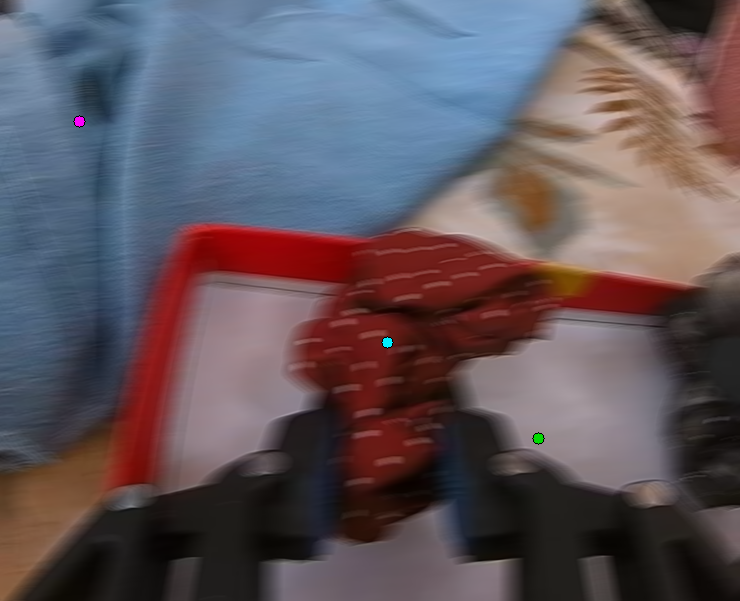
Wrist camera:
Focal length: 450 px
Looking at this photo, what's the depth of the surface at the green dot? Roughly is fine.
approximately 14 cm
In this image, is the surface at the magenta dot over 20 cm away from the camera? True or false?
false
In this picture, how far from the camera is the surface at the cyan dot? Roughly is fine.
approximately 10 cm
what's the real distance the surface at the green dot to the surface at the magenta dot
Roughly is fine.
approximately 20 cm
